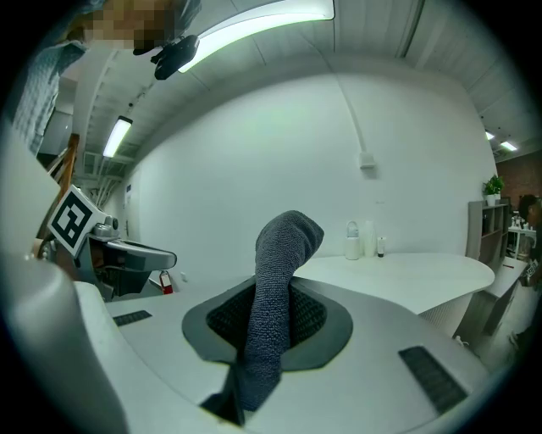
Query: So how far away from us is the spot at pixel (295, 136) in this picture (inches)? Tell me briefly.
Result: Looks like 31.1 in.
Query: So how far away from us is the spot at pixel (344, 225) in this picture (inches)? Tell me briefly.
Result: Looks like 28.1 in.
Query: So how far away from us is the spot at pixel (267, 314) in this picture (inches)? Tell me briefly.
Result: Looks like 3.0 in.
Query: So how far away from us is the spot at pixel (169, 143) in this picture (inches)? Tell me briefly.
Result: Looks like 49.6 in.
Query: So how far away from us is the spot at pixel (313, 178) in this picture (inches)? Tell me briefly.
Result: Looks like 30.2 in.
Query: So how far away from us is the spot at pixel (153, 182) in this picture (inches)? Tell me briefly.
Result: Looks like 54.5 in.
